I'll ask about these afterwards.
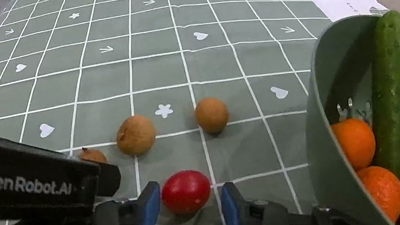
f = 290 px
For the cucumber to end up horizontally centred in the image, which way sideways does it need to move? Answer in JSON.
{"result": "left"}
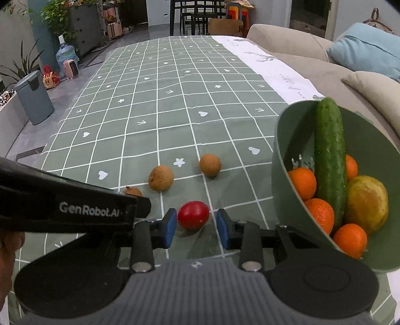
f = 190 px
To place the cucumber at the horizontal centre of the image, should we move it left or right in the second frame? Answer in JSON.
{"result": "left"}
